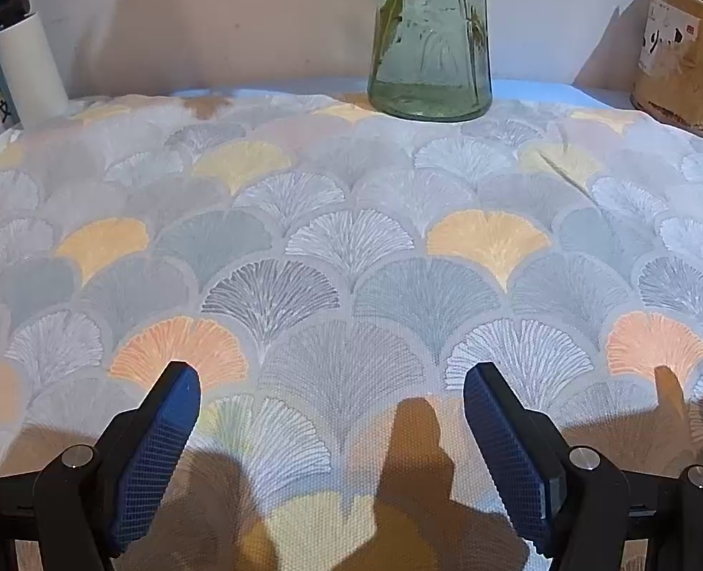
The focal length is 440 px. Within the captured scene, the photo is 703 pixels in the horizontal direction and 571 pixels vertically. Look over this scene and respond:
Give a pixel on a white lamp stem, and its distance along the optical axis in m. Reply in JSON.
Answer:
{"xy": [11, 25], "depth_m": 0.224}

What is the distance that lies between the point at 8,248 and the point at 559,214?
1.005 ft

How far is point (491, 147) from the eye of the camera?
9.77 inches

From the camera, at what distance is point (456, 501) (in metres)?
0.121

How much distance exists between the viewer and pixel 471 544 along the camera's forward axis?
0.111 m

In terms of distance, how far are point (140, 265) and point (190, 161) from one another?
8.7 cm

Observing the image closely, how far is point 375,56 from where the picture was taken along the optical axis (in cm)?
28.2

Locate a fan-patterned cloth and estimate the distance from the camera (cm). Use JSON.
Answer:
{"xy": [333, 240], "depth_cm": 19.8}

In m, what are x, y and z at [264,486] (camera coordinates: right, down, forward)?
(-0.026, 0.063, 0.126)

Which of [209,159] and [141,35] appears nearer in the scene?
[209,159]

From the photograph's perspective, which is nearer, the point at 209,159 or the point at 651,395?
the point at 651,395

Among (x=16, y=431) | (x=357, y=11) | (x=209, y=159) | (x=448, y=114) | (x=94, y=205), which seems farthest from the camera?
(x=357, y=11)

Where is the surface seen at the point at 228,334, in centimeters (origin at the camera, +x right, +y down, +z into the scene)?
(-4.7, 1.9, 16.5)

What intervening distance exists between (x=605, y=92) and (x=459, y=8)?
18.1 centimetres

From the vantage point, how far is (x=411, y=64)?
276 millimetres

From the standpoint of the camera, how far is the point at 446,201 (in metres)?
0.215

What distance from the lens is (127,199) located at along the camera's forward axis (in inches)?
8.91

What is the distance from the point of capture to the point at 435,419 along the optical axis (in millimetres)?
140

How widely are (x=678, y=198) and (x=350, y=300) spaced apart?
21.5 cm
